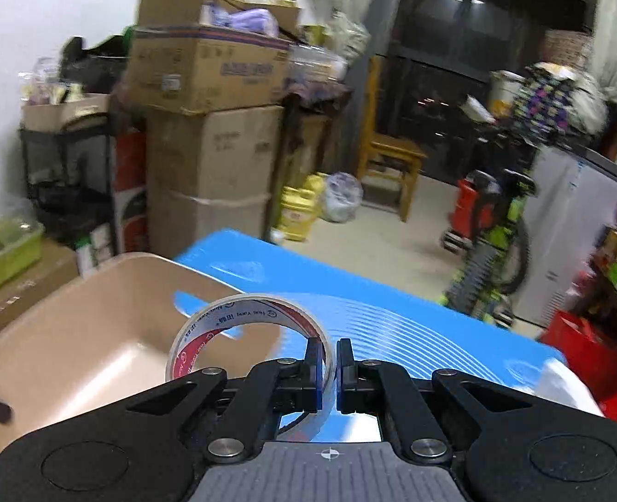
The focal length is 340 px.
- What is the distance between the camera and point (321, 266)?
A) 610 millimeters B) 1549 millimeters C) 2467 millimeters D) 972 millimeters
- A)
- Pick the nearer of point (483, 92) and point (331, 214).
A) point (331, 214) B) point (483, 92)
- A)
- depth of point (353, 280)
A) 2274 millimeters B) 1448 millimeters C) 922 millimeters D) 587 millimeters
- D)
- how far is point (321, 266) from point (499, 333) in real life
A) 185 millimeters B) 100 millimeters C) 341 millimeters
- C)
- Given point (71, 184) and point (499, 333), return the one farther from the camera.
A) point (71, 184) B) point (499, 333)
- A)
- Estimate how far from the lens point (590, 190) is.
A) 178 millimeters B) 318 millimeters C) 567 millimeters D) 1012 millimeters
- D)
